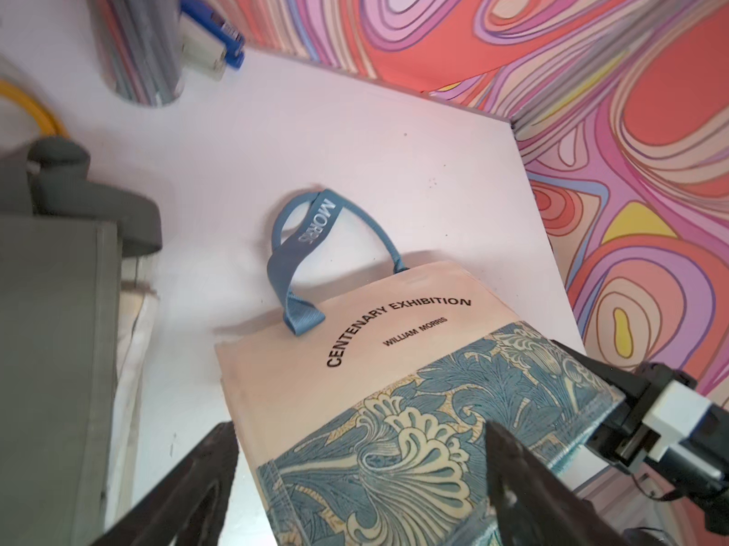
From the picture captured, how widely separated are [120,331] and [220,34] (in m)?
0.368

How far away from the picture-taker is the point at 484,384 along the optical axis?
0.249 metres

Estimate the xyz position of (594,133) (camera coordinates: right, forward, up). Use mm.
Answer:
(500, 677, 287)

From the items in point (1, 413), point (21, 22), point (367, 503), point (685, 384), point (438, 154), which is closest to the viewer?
point (367, 503)

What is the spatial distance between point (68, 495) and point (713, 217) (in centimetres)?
89.2

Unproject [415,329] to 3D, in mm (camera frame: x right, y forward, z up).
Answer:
(49, 298, -51)

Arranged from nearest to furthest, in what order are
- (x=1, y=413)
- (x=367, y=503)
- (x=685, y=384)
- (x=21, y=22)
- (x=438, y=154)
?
(x=367, y=503) < (x=1, y=413) < (x=685, y=384) < (x=21, y=22) < (x=438, y=154)

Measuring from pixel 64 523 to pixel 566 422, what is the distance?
1.181 feet

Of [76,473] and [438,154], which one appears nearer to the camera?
[76,473]

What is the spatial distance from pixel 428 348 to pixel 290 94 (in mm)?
414

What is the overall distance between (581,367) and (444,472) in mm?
181

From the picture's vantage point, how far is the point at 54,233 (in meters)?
0.230

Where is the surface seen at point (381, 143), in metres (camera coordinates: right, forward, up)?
(0.028, 0.531, 0.212)

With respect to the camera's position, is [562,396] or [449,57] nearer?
[562,396]

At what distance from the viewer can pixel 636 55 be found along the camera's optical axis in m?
0.613

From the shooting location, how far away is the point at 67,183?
24.0 centimetres

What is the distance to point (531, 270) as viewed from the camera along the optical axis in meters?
0.632

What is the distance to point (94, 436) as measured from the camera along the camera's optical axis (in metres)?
0.232

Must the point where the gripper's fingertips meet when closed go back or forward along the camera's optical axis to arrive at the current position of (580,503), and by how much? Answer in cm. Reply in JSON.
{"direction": "back", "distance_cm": 3.2}

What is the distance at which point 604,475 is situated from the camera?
0.563 m

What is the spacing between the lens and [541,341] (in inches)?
11.85

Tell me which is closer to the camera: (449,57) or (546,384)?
(546,384)

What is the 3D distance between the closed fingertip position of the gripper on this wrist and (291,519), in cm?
11.2

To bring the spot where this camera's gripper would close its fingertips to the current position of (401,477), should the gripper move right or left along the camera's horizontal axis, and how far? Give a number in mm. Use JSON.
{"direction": "right", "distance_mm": 25}

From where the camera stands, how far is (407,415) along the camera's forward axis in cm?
22.1

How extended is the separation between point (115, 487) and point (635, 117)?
0.939m

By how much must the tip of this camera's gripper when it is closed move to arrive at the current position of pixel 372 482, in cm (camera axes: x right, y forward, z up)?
(0.7, 8.8, -6.8)
